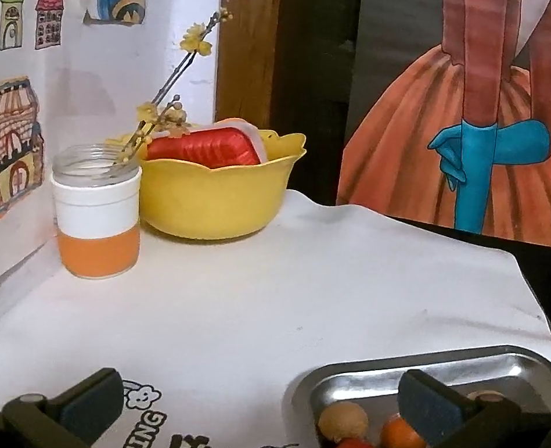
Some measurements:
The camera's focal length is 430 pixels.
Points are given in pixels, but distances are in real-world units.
The spot at <324, 118> lies at a distance from the spot at <204, 394> of about 612mm.
In camera coordinates, the spot at <273, 412> has a depth of 246mm.
The distance between the lens and the spot at <539, 46> is 643mm.
In this image, the depth of the spot at <204, 394> is roughly 254mm.
As far as I can tell, the spot at <43, 114> is 326mm from the camera.
The Euclidean distance from the spot at <460, 147> to the spot at <123, 306> measures 660mm.
The depth of the spot at <460, 147> is 745mm.
